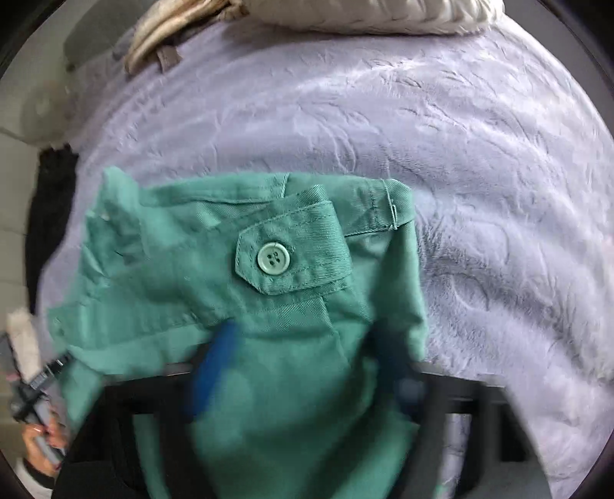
the pale grey embossed plush cover at (502, 222) z-depth:
0.090 metres
the pale button at (273, 257) real width:
0.014 metres
